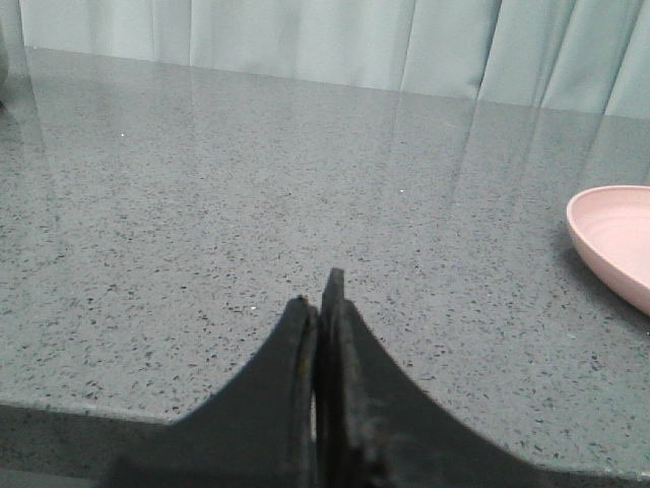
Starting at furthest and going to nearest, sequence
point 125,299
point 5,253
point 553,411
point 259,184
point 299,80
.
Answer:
point 299,80, point 259,184, point 5,253, point 125,299, point 553,411

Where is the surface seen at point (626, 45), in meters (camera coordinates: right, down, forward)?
(0.429, -0.252, 0.717)

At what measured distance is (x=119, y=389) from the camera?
194mm

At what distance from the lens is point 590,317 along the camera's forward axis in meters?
0.268

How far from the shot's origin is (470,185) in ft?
1.407

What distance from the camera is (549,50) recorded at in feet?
2.366

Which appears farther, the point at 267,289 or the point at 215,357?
the point at 267,289

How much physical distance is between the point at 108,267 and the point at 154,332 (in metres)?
0.062

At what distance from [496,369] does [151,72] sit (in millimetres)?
633

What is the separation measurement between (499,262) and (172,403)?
0.210m

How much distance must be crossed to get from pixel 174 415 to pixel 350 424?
0.447 ft

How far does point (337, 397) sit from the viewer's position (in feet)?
0.284

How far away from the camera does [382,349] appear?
0.095 metres

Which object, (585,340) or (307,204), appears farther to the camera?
(307,204)

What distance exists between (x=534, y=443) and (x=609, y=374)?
6.5cm

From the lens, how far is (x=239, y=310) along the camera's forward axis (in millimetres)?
243

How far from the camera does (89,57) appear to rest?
74.0 cm

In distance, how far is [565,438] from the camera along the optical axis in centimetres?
19.4

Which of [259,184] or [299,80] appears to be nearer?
[259,184]

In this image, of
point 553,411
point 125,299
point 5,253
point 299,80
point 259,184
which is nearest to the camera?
point 553,411

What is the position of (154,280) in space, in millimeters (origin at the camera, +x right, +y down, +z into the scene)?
(-89, 30, 260)

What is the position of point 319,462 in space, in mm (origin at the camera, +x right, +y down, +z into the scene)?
(-1, 47, 98)

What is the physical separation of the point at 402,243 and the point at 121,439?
0.196 meters
